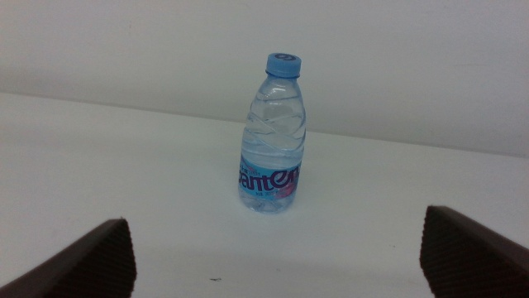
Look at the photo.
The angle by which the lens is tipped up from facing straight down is 61°.
